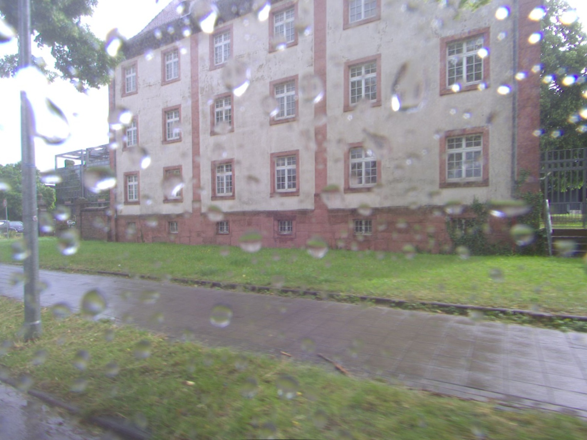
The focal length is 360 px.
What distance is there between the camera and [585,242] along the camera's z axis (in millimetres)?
11351

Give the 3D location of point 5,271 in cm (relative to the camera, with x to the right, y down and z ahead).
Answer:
(-830, 144, 1002)

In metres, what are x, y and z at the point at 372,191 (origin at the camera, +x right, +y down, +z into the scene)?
(3.21, -1.09, 14.93)

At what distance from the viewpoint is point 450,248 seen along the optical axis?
13.5 m

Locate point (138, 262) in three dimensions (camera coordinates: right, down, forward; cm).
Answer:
(-469, 123, 1067)

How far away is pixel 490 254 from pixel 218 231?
1250cm

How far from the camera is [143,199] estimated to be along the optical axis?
21.9m

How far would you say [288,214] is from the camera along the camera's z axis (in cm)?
1680

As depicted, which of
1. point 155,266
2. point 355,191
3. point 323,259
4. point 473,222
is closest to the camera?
point 155,266

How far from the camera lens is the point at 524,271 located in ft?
26.6

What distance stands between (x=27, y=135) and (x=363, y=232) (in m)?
12.6

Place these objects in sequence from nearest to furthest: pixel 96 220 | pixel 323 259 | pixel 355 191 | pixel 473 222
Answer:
pixel 323 259
pixel 473 222
pixel 355 191
pixel 96 220

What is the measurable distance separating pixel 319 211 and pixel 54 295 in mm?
11051

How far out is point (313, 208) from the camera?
16244 millimetres

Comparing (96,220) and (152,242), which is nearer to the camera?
(152,242)

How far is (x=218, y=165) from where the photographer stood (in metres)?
19.2

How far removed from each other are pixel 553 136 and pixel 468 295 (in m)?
25.0

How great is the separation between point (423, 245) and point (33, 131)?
12705 millimetres

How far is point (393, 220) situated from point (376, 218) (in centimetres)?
69

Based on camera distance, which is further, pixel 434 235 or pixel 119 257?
pixel 434 235

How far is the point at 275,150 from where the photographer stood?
17.2 metres

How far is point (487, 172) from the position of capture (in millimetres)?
12926

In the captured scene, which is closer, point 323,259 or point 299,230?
point 323,259
